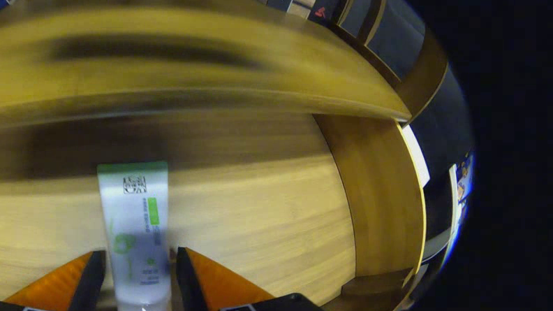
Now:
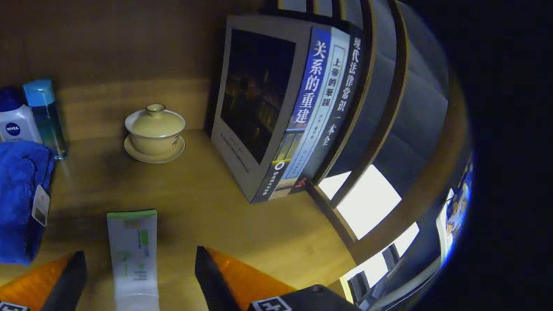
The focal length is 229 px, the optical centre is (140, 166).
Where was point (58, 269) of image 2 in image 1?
on the gripper
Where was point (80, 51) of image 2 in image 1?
out of view
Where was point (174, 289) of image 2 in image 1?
[176, 24]
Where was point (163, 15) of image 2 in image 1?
out of view
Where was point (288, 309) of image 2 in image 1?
on the gripper
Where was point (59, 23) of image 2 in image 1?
out of view
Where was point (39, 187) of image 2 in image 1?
out of view
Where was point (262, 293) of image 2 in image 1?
on the gripper
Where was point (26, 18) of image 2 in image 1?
out of view
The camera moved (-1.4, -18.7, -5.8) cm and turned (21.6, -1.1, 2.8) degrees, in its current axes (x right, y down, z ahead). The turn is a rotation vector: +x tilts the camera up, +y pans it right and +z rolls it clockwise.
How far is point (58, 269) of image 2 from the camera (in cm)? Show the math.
In image 1: it moves with the camera, so can't triangulate
Depth ≈ 12.1 cm
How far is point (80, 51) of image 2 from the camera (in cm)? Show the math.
In image 1: out of view, so can't triangulate
Depth ≈ 29.1 cm
